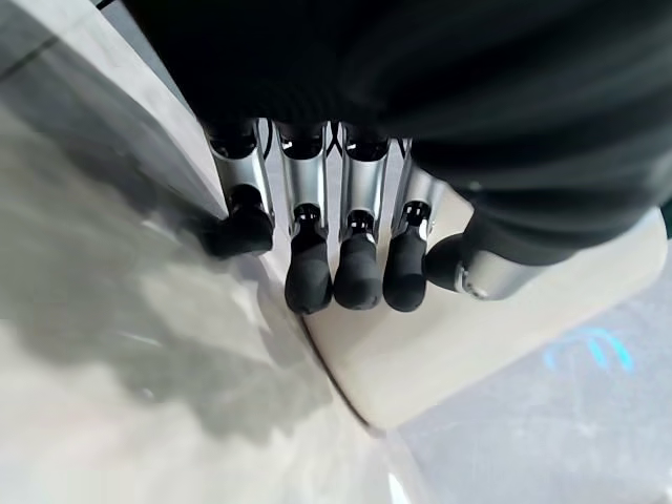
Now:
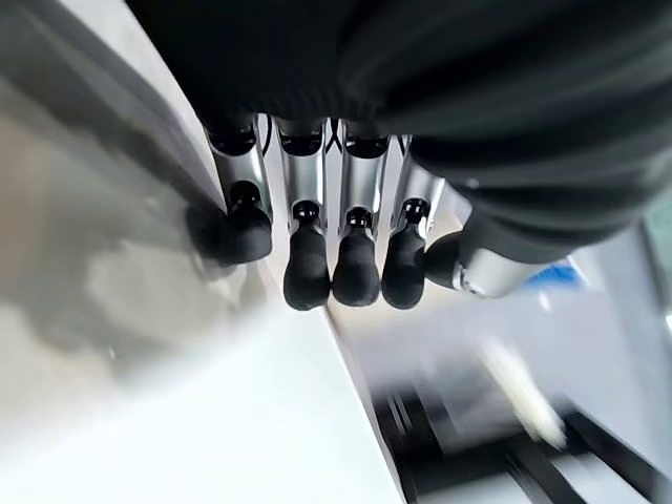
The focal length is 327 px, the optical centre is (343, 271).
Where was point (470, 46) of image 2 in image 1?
on the gripper
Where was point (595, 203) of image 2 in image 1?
on the gripper
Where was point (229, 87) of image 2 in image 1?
on the gripper
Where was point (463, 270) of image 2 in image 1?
on the gripper
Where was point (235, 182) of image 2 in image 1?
on the gripper
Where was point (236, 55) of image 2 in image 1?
on the gripper
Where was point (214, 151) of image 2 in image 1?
on the gripper
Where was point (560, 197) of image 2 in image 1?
on the gripper
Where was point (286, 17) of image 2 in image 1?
on the gripper
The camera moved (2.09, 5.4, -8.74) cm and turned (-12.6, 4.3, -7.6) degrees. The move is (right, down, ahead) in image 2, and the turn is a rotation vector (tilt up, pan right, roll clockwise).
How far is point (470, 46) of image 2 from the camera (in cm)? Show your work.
In image 1: it moves with the camera, so can't triangulate
Depth by eye ≈ 4.8 cm
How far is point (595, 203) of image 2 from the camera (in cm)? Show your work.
In image 1: it moves with the camera, so can't triangulate
Depth by eye ≈ 6.1 cm
